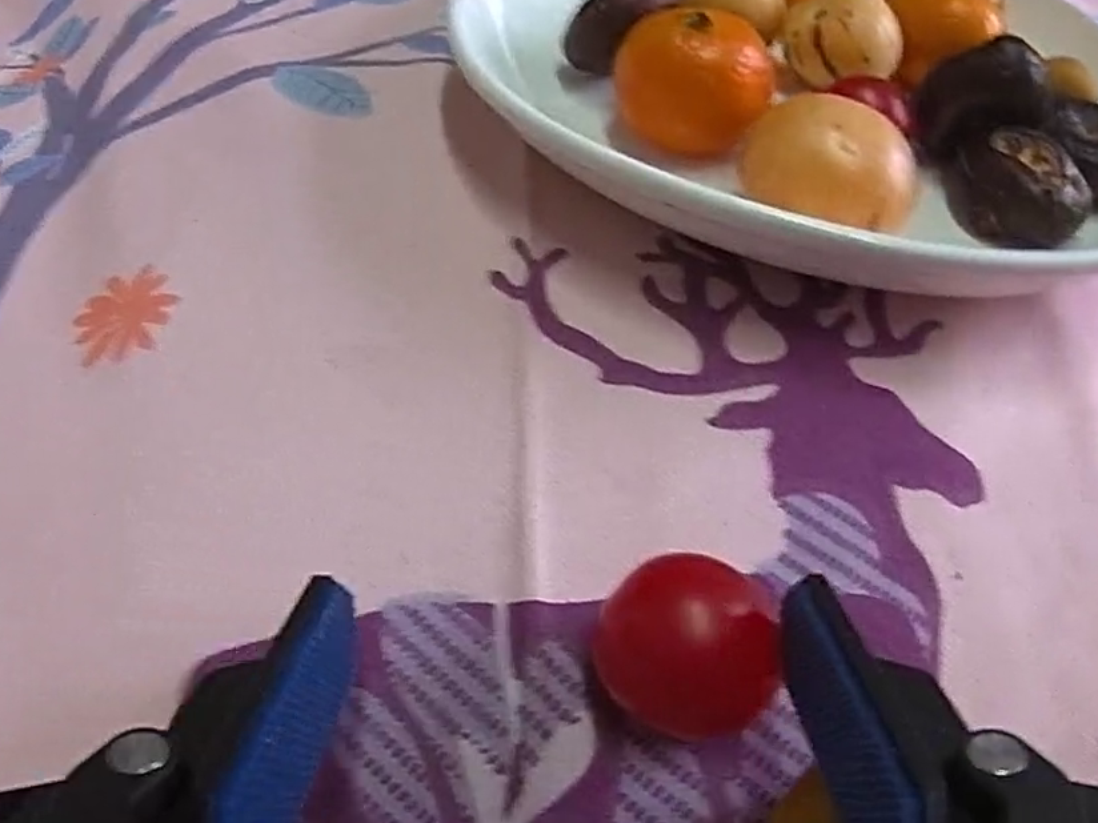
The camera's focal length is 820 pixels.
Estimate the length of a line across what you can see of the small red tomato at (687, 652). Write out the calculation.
True size ≈ 2.9 cm
Edge pixels: (650, 727), (731, 566)
Size in the image = √((731 - 650)² + (727 - 566)²) = 180 px
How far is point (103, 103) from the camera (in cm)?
26.6
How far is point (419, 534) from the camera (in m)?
0.155
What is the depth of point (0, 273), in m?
0.207
